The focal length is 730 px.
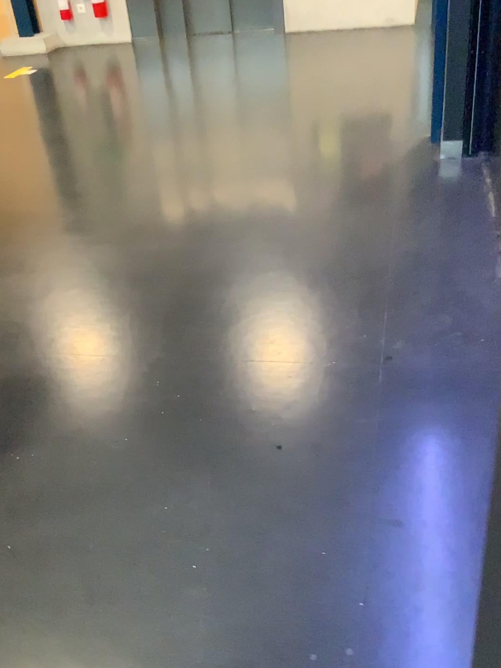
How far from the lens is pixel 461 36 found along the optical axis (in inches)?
143

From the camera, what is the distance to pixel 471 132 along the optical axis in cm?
382

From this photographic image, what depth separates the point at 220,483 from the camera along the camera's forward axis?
1880 mm

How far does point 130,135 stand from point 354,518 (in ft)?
11.2

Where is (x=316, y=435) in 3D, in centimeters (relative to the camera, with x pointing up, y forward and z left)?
(-28, 200, -18)

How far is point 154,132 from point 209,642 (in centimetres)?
366

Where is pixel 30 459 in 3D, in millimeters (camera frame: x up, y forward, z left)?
(-350, 2030, 612)

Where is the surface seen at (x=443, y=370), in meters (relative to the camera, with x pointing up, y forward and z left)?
(-0.11, 2.19, -0.58)

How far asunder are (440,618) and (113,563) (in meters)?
0.74

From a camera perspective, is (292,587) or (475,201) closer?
(292,587)

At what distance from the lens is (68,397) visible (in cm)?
227

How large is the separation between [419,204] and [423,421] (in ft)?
5.03

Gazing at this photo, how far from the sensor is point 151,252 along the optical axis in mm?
3129

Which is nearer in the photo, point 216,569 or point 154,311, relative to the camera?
point 216,569

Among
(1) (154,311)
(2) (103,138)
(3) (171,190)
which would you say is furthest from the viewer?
(2) (103,138)

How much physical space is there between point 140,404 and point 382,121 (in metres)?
2.84

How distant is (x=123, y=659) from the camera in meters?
1.46

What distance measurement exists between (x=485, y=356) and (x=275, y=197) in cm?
157

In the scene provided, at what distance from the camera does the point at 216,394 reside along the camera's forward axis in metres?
2.21

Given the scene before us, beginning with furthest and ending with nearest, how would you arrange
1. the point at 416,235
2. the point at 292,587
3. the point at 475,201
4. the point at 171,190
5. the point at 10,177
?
1. the point at 10,177
2. the point at 171,190
3. the point at 475,201
4. the point at 416,235
5. the point at 292,587

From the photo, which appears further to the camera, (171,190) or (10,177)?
(10,177)

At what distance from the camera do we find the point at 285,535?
171 centimetres

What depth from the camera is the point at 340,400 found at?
6.97 feet
